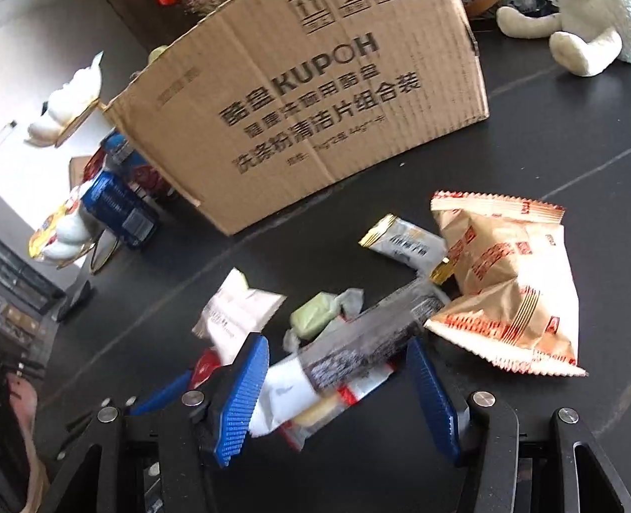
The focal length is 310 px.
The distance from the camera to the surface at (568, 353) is 8cm.
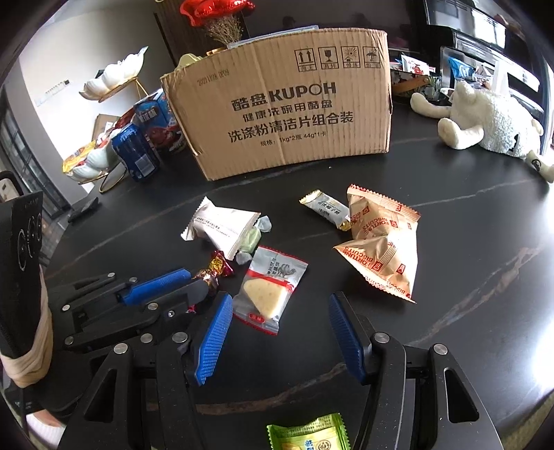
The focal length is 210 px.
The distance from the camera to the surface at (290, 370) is 12cm.
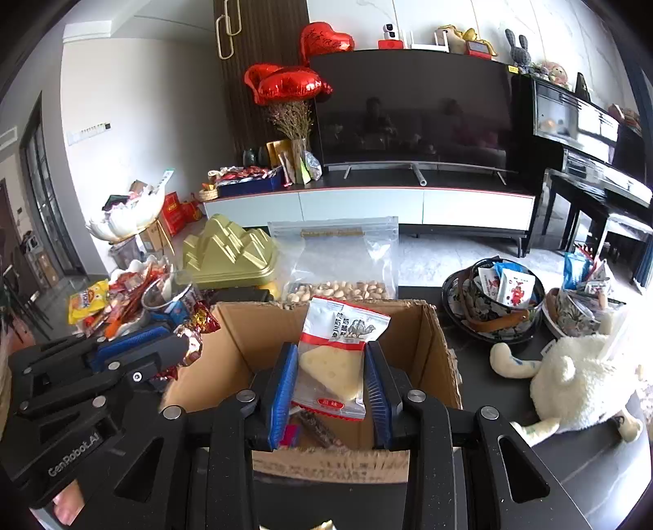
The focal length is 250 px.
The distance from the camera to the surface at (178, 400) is 18cm.
